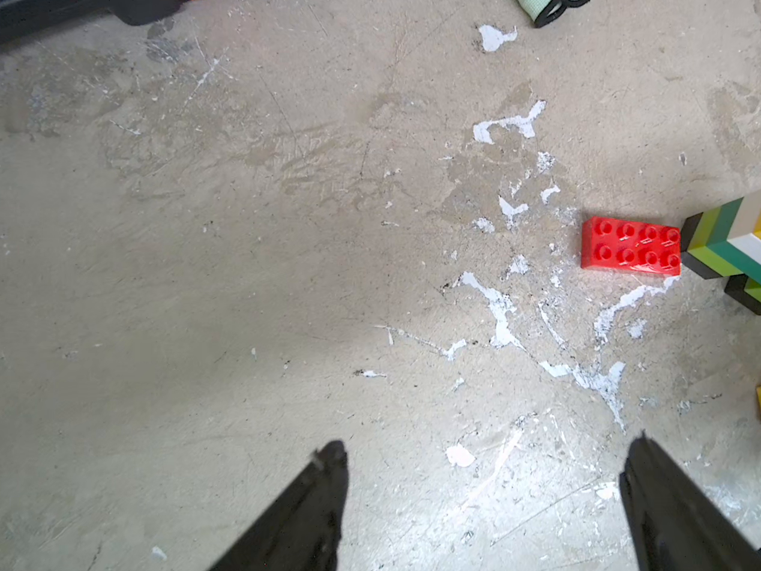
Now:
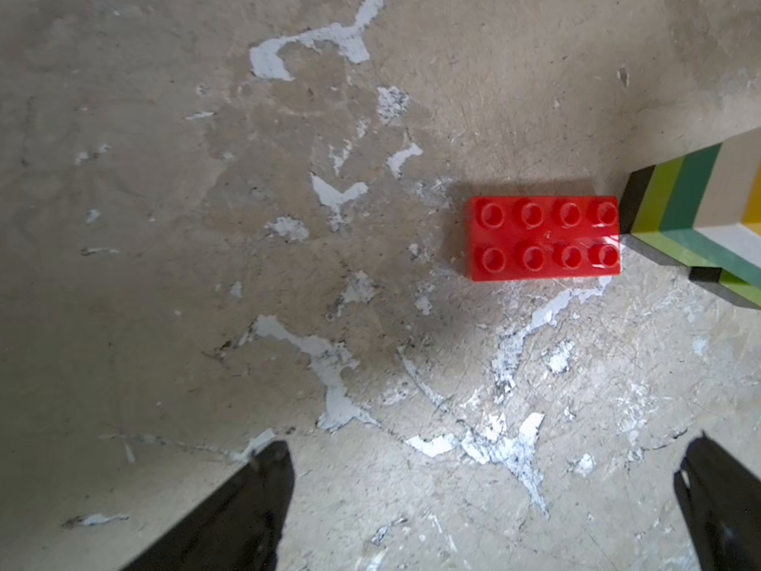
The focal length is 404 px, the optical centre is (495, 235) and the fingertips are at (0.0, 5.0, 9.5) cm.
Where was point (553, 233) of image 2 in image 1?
[638, 243]
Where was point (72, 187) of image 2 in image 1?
[381, 188]
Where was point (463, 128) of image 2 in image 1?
[584, 179]
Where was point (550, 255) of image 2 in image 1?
[637, 255]
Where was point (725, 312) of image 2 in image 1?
[749, 318]
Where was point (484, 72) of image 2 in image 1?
[598, 148]
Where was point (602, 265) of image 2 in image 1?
[669, 266]
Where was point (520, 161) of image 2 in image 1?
[617, 202]
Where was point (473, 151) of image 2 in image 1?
[589, 193]
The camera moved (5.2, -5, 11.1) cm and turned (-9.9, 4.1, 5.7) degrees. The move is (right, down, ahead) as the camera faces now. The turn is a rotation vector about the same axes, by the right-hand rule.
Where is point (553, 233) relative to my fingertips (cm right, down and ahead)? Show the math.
Same point in image 1: (638, 243)
Lens distortion: small
Corrected for the turn = (638, 243) rotated by (9.9, -4.1, -5.7) degrees = (605, 161)
Parallax in y = 161 - 233 = -72 px
Pixels from centre = 161 - 235 = -74 px
Depth = (focal length · move down - pixels from centre · move ahead) / parallax = (404 · (-5) - (-74) · 11.1) / (-72) = (-2020 - (-821.4)) / (-72) = -1198.6 / (-72) = 16.6 cm
Right of the camera = (x - centre x) · depth / focal length = (553 - 495) · 16.6 / 404 = 2.4 cm
Down from the camera = (y - centre y) · depth / focal length = (233 - 235) · 16.6 / 404 = -0.1 cm
Offset = (right, down, depth) - fingertips = (2.4, -0.1, 16.6) - (0.0, 5.0, 9.5) = (2.4, -5.1, 7.1) cm
Would the fingertips close on that exact spot? no
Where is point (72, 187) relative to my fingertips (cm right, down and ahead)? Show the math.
Same point in image 1: (381, 188)
Lens distortion: small
Corrected for the turn = (381, 188) rotated by (9.9, -4.1, -5.7) degrees = (337, 127)
Parallax in x = 337 - 72 = 265 px
Pixels from centre = 337 - 495 = -158 px
Depth = (focal length · move right - pixels from centre · move ahead) / parallax = (404 · 5.2 - (-158) · 11.1) / 265 = (2100.8 - (-1753.8)) / 265 = 3854.6 / 265 = 14.5 cm
Right of the camera = (x - centre x) · depth / focal length = (72 - 495) · 14.5 / 404 = -15.2 cm
Down from the camera = (y - centre y) · depth / focal length = (187 - 235) · 14.5 / 404 = -1.7 cm
Offset = (right, down, depth) - fingertips = (-15.2, -1.7, 14.5) - (0.0, 5.0, 9.5) = (-15.2, -6.7, 5.0) cm
Would the fingertips close on that exact spot? no
